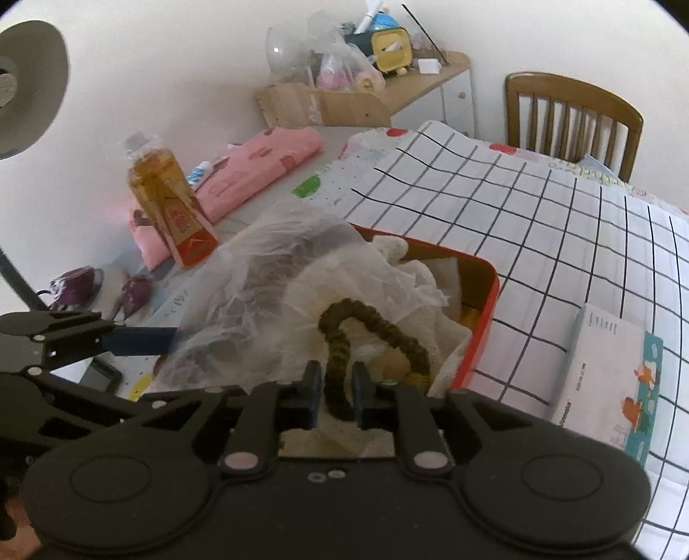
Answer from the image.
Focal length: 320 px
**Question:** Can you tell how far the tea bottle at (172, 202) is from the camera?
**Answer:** 32.2cm

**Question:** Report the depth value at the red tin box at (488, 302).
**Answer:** 17.2cm

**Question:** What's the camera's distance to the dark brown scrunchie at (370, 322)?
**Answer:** 17.4cm

